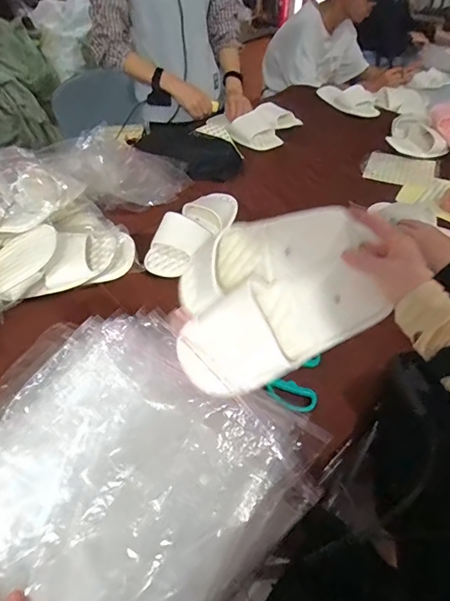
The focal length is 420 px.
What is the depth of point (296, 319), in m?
0.484
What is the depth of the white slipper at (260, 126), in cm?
123.4
